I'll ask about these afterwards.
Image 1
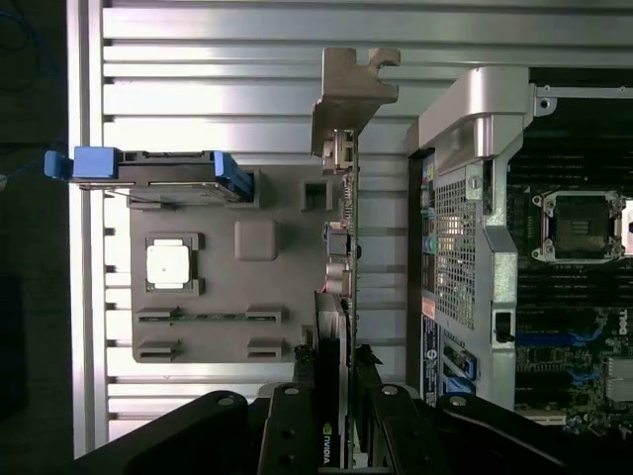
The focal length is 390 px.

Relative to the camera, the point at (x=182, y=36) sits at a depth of 41.0 centimetres.
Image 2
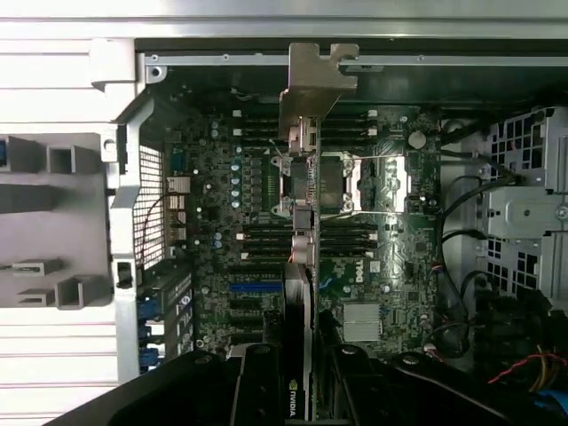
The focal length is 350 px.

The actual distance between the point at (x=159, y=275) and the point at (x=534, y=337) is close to 36.2 centimetres.
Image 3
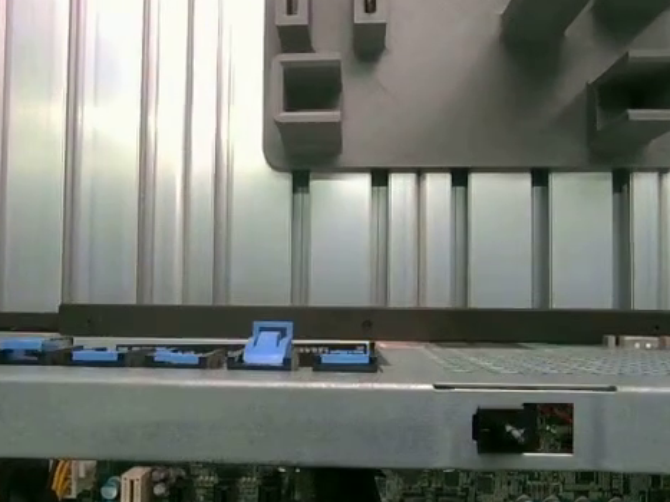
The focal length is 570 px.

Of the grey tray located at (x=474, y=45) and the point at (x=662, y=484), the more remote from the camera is the grey tray located at (x=474, y=45).
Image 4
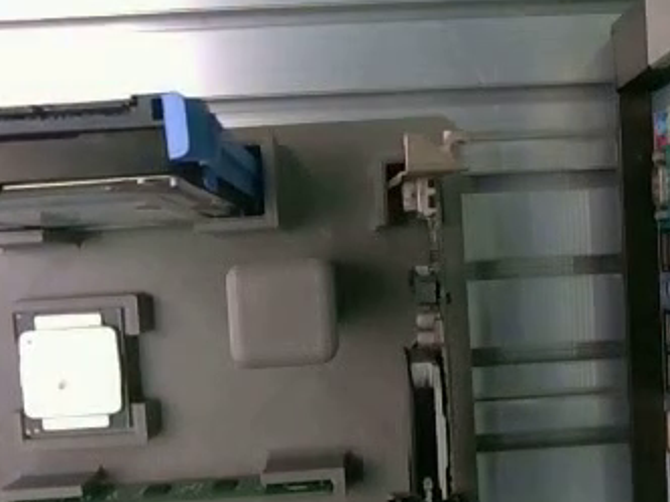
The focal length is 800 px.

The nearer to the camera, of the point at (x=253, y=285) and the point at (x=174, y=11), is the point at (x=253, y=285).
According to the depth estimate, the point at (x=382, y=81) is 36.4 centimetres from the camera.
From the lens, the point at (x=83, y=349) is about 34.6 centimetres away.
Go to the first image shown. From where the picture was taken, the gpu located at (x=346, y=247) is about 14.9 centimetres away.
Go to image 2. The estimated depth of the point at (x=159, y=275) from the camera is 33.0 centimetres.
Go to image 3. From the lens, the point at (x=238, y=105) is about 29.2 centimetres away.
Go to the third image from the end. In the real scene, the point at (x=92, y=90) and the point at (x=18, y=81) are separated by 8.8 centimetres, point to point.
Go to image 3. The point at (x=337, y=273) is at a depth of 28.3 centimetres.
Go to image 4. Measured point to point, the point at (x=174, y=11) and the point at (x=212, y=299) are 13.2 centimetres apart.
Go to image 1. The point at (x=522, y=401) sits 40.4 centimetres from the camera.
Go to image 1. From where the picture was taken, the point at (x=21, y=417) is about 127.6 centimetres away.
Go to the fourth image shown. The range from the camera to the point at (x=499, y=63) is 36.2 centimetres.
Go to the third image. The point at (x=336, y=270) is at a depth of 28.3 centimetres.
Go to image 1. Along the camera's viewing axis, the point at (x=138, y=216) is 40.4 centimetres out.
